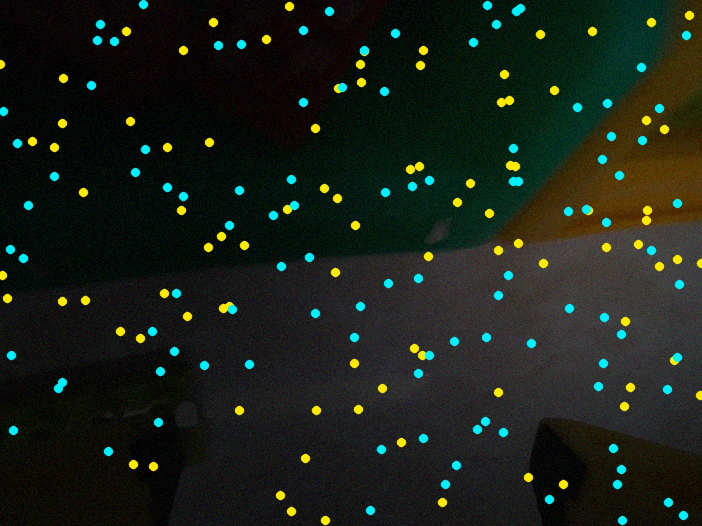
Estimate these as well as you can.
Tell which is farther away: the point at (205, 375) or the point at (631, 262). point at (631, 262)
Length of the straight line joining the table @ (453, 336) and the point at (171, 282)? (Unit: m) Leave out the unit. 0.096
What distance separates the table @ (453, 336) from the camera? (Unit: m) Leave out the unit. 0.166
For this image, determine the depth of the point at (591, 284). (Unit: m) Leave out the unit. 0.175
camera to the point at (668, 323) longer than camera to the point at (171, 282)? Yes.
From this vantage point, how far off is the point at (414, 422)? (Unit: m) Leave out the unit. 0.171
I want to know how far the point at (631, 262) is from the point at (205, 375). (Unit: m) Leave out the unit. 0.161
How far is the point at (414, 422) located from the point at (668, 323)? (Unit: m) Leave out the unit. 0.114
